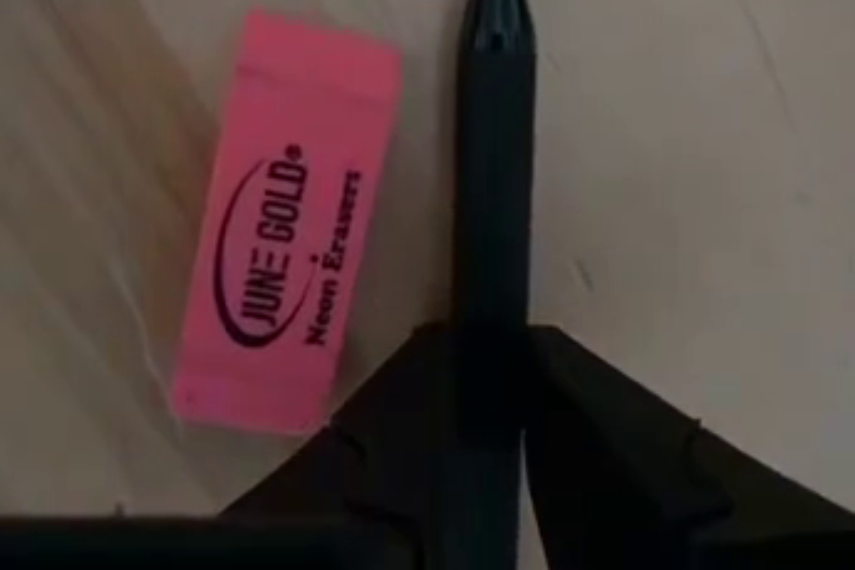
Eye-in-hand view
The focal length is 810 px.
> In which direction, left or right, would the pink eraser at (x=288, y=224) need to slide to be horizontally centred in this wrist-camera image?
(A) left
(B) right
(B) right
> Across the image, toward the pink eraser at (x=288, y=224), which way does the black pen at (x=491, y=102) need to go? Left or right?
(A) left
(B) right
(A) left
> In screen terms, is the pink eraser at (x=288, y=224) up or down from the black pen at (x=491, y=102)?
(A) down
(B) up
(A) down
